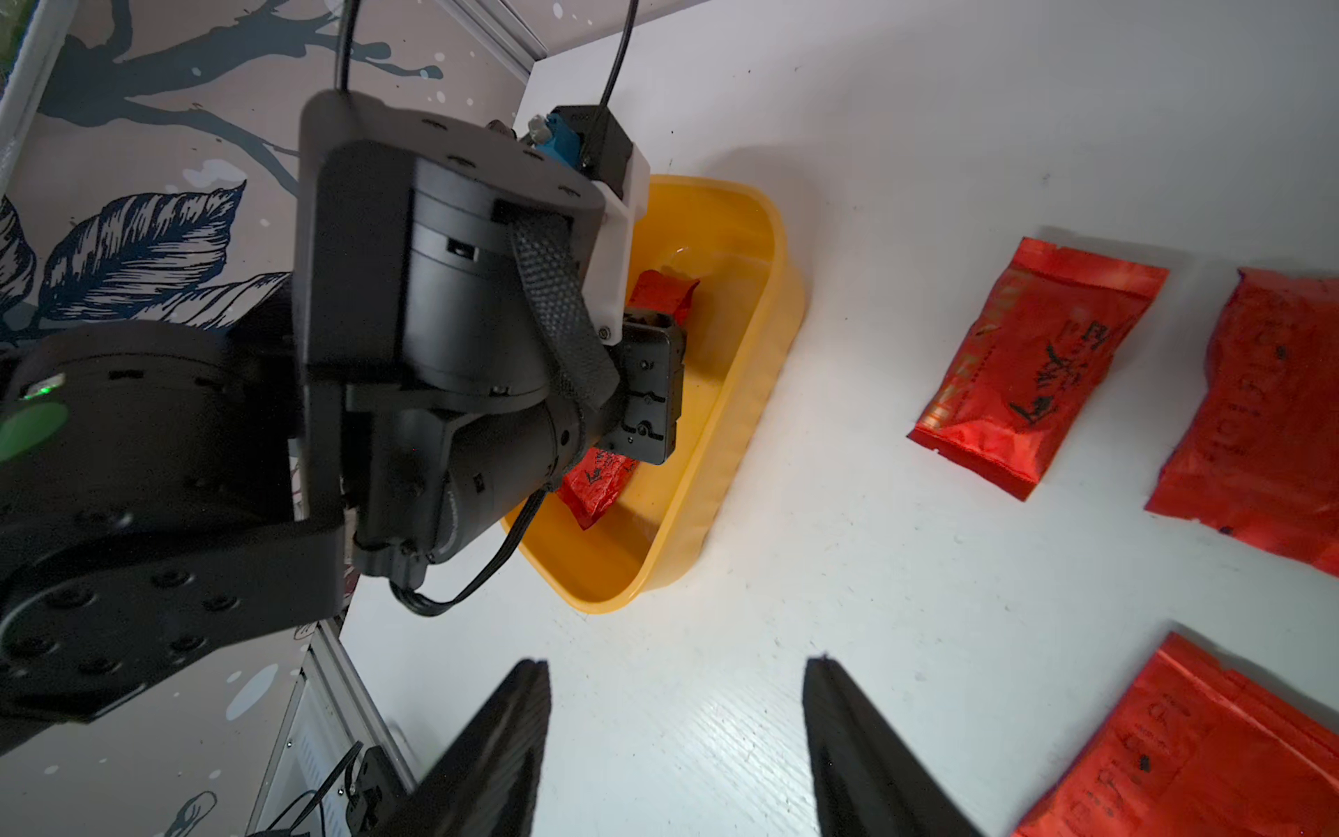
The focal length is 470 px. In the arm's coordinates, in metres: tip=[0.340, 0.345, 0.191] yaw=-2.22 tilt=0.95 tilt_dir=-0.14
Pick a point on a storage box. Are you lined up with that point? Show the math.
Storage box: at (755, 404)
Spot straight below the gripper: (878, 624)
Gap right in the picture ≈ -0.051 m
Gap up in the picture ≈ 0.114 m
Picture right, in the arm's axes = (cos(yaw), sin(yaw)) = (cos(-2.22), sin(-2.22)) = (-0.605, -0.797)
Picture up, in the arm's axes = (-sin(yaw), cos(yaw)) = (0.797, -0.605)
Move = gap right × picture right + gap up × picture up = -0.051 × (-0.605, -0.797) + 0.114 × (0.797, -0.605) = (0.122, -0.028) m
New position = tip + move = (0.340, 0.345) + (0.122, -0.028) = (0.462, 0.317) m
Length of the move = √(0.122² + (-0.028)²) = 0.125 m
Lined up (within 0.02 m)? 0.125 ≥ 0.02, so no
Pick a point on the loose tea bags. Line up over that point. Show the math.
Loose tea bags: at (1035, 369)
Spot straight below the gripper: (878, 624)
Gap right in the picture ≈ 0.083 m
Gap up in the picture ≈ 0.102 m
Picture right, in the arm's axes = (cos(yaw), sin(yaw)) = (cos(-2.22), sin(-2.22)) = (-0.605, -0.797)
Picture up, in the arm's axes = (-sin(yaw), cos(yaw)) = (0.797, -0.605)
Move = gap right × picture right + gap up × picture up = 0.083 × (-0.605, -0.797) + 0.102 × (0.797, -0.605) = (0.031, -0.128) m
New position = tip + move = (0.340, 0.345) + (0.031, -0.128) = (0.371, 0.217) m
Length of the move = √(0.031² + (-0.128)²) = 0.132 m
Lined up to begin with (within 0.02 m)? 0.132 ≥ 0.02, so no
